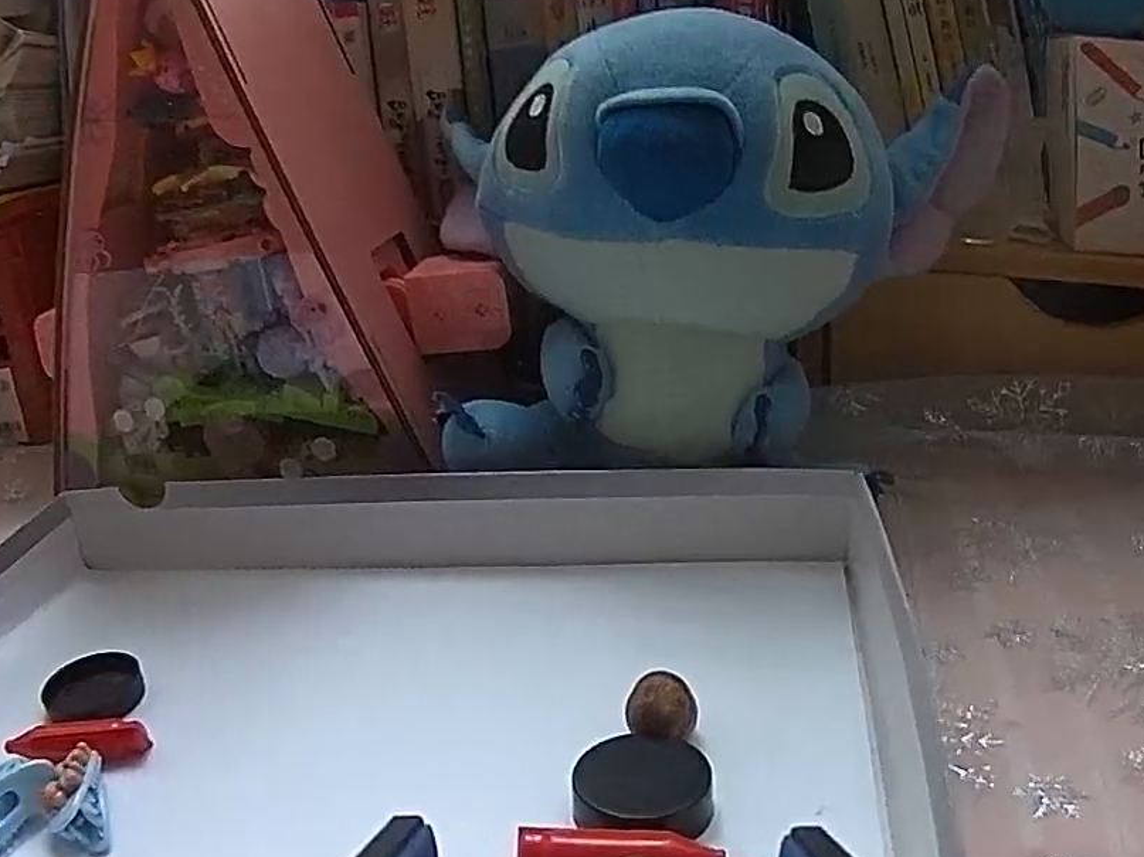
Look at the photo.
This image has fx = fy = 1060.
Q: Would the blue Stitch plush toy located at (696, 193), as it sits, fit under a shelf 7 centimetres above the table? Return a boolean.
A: false
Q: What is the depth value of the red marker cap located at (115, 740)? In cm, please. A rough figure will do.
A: 27
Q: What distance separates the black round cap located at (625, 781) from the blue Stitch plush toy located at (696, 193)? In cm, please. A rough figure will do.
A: 19
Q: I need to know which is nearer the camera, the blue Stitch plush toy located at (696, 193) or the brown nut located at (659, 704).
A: brown nut
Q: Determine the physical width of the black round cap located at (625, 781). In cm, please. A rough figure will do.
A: 3
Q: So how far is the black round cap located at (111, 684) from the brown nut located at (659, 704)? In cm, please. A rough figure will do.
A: 17
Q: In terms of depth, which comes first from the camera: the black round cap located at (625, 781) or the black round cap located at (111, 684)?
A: black round cap located at (625, 781)
